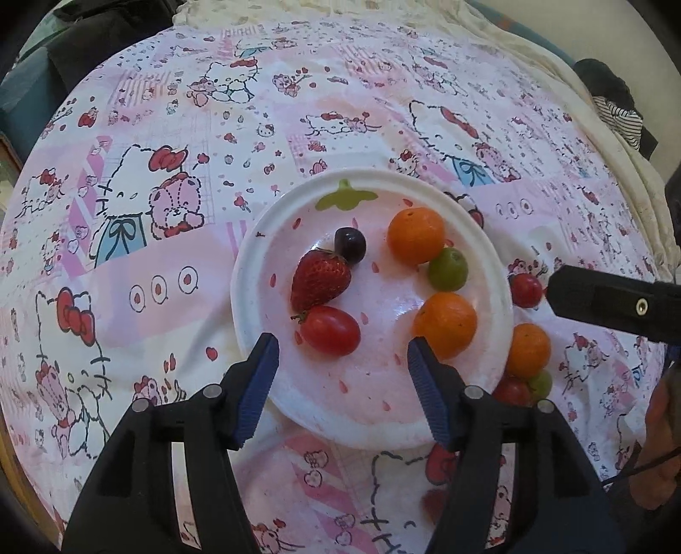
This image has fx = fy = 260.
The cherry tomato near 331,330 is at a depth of 0.148 m.
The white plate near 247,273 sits 0.150 m from the camera.
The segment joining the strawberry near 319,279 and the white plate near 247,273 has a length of 0.044 m.
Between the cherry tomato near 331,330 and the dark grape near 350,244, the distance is 0.059 m.
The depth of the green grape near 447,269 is 0.178 m.
